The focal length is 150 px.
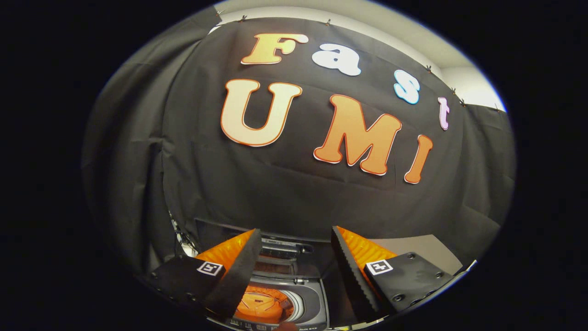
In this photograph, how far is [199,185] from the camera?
2.028ft

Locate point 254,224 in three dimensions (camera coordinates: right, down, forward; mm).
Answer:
(-217, 326, 665)

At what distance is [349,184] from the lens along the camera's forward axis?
0.624m

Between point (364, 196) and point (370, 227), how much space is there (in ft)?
0.820

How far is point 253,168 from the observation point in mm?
593

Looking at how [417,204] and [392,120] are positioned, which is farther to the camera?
[417,204]

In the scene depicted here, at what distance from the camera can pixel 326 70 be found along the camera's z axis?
50.2 cm

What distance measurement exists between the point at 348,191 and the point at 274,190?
32.6 cm

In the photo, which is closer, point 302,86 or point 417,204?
point 302,86

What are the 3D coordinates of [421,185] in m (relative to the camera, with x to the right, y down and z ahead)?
(0.751, 0.125, 0.660)

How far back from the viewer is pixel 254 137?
558 mm

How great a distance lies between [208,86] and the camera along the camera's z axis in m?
0.485

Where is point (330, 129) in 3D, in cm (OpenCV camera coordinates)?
(12.9, -16.9, 55.8)

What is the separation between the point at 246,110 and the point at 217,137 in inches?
7.33

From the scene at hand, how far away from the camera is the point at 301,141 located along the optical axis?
56.9 cm

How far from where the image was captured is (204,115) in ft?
1.727

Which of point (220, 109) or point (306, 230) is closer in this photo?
point (220, 109)

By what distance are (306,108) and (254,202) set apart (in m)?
0.514

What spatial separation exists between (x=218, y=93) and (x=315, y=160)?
0.551 meters

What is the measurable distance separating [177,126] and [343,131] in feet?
2.472

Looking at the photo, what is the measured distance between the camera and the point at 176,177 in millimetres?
545
